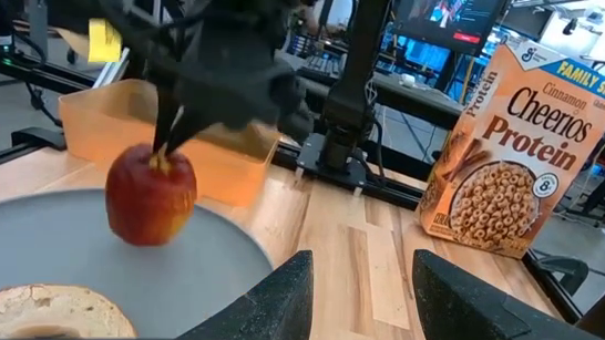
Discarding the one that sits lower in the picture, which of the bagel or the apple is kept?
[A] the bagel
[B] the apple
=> [B]
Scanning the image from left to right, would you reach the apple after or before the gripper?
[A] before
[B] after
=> [A]
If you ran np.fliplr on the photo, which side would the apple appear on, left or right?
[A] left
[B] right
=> [B]
